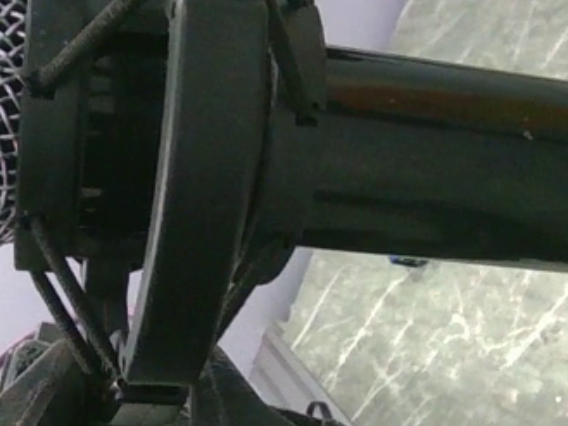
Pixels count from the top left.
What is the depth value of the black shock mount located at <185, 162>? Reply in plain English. Roughly 8.8 cm.
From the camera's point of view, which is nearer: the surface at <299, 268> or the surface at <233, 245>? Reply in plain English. Should be the surface at <233, 245>.
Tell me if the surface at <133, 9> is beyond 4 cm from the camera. Yes.
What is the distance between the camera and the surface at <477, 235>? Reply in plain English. I'd estimate 13.0 cm.
